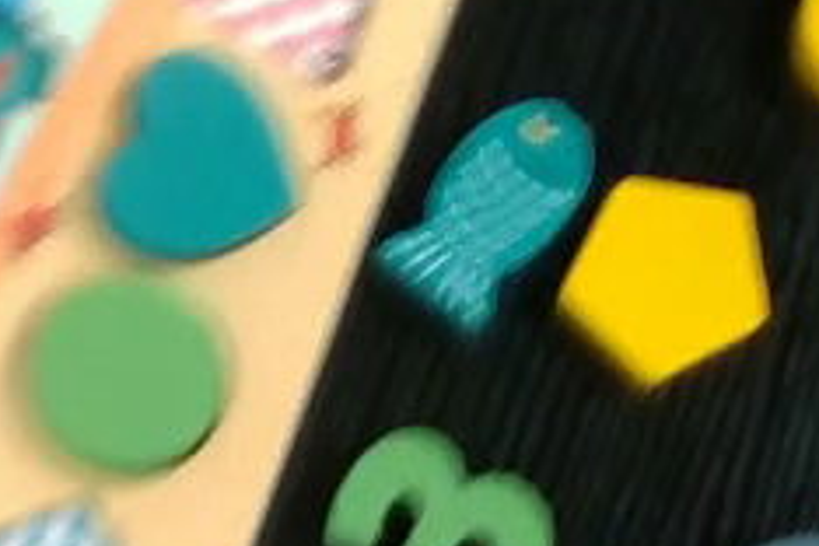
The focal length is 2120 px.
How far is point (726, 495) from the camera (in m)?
0.364
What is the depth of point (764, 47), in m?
0.376
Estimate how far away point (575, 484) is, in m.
0.365
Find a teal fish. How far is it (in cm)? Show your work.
Location: (512, 187)
Opposite edges: (422, 298), (573, 110)
Span in the image = sqrt((573 - 422)^2 + (298 - 110)^2) = 241 px
Real span: about 4.3 cm
Distance = focal length * real span / span in the image = 2120 * 4.3 / 241 = 37.8 cm
